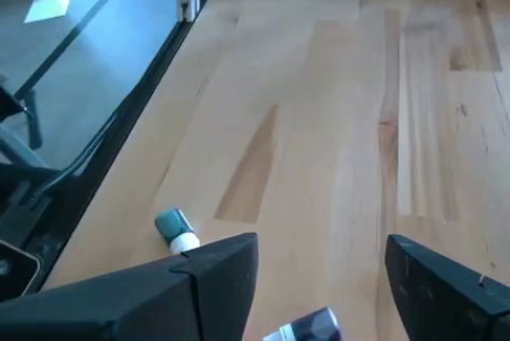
<question>If the gripper is at the image centre, which way, right or left, must it move in the image to reach the teal vial located at x=175, y=230?
A: left B: right</question>
<answer>A</answer>
<question>If something were placed exactly halfway between the teal vial located at x=175, y=230 and the dark small vial located at x=298, y=333, would it appear to the left of the teal vial located at x=175, y=230?
A: yes B: no</question>
<answer>B</answer>
